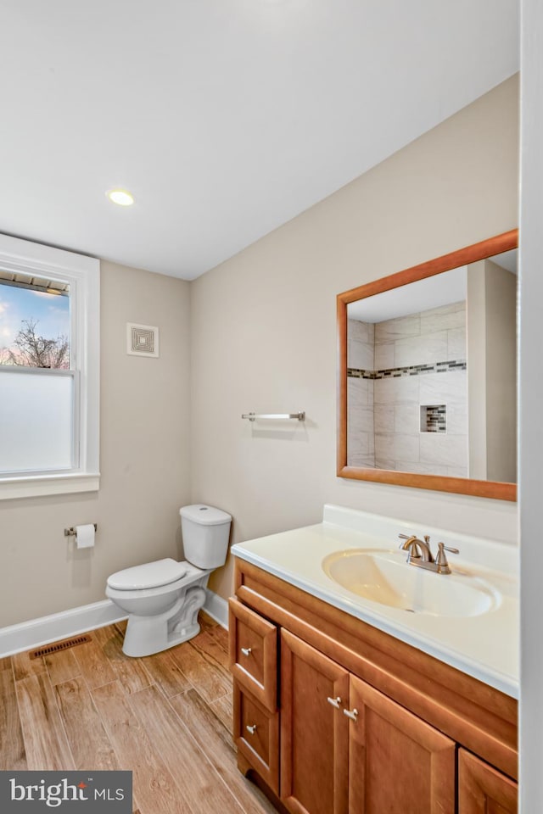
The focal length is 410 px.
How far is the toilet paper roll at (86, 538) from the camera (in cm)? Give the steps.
Edge pixels: (85, 524), (85, 549)
Real span ≈ 15.0 cm
Span in pixels = 549 − 524 = 25 px
Distance from the camera = focal length × real span / span in pixels = 410 × 15.0 / 25 = 246.0 cm
